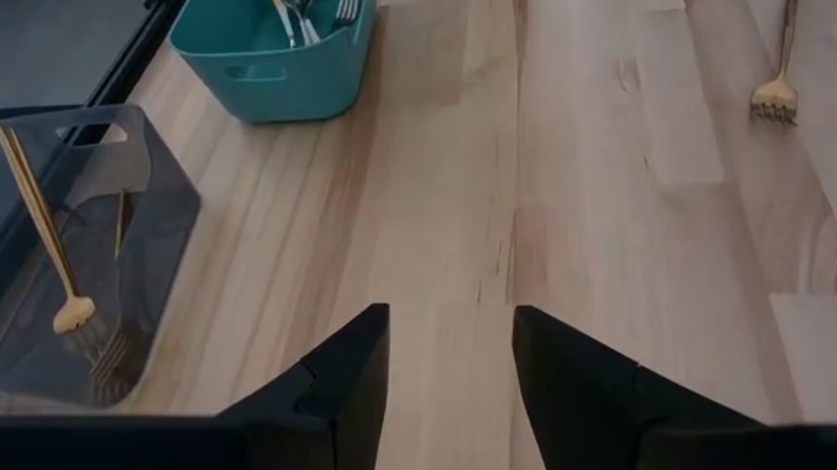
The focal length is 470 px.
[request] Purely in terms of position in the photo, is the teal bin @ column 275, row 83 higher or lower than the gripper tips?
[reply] higher
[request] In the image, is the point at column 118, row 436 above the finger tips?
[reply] no
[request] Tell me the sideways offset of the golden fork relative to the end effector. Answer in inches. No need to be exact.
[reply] right 9 inches
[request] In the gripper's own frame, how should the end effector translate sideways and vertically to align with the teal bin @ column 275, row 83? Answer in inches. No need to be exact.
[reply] left 5 inches, up 2 inches
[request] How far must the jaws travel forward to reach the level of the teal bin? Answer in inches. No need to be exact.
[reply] 11 inches
